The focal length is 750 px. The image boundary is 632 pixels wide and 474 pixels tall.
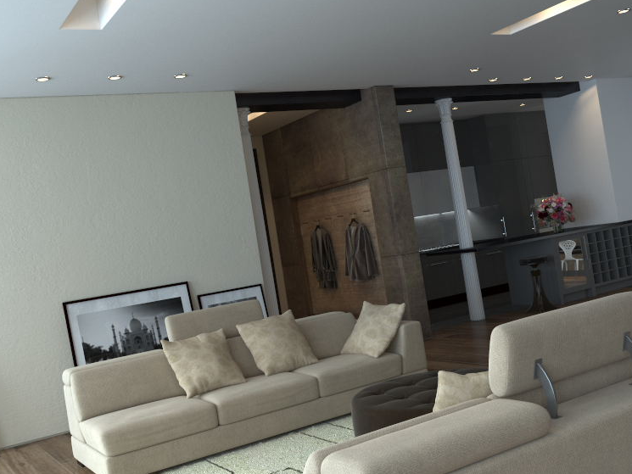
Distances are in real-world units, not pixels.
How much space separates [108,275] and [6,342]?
1.04 m

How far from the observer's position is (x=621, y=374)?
3.07 meters

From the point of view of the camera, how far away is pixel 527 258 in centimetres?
973

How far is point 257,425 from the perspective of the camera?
5163mm

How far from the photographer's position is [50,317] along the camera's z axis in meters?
6.65

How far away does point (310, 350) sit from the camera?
5894mm

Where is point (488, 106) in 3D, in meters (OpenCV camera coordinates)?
(2.70, -2.05, 11.75)

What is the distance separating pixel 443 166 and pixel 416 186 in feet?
2.26

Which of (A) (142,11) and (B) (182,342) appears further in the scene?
(B) (182,342)

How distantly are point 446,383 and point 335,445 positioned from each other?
57 cm

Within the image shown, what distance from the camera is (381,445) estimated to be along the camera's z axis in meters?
2.29

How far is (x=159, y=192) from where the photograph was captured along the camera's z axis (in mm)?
7247

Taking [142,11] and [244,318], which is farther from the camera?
[244,318]

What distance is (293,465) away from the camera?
4567mm

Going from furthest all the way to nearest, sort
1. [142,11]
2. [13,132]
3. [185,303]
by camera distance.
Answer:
[185,303]
[13,132]
[142,11]

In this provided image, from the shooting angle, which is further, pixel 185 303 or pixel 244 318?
pixel 185 303

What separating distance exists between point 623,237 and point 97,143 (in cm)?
748

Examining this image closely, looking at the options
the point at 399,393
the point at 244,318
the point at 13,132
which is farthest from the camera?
the point at 13,132

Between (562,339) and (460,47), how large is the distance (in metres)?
5.12

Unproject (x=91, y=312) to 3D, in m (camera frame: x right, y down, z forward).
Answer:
(-2.03, 0.68, 6.79)

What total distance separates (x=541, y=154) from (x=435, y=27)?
24.1ft

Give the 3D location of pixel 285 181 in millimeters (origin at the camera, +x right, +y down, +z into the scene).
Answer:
(-436, -800, 10727)

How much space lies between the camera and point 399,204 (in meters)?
8.69
